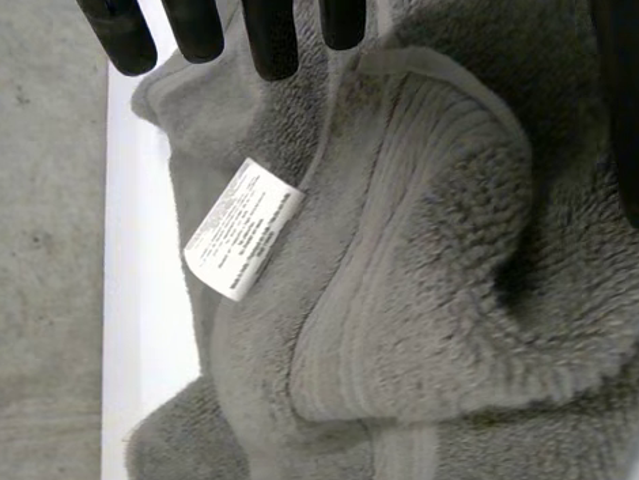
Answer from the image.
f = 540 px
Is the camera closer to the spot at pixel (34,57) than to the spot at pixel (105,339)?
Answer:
No
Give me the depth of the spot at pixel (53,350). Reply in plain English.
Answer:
Looks like 636 mm.
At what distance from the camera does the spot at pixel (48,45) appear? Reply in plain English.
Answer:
That's 780 mm.
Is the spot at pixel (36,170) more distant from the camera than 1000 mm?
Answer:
No
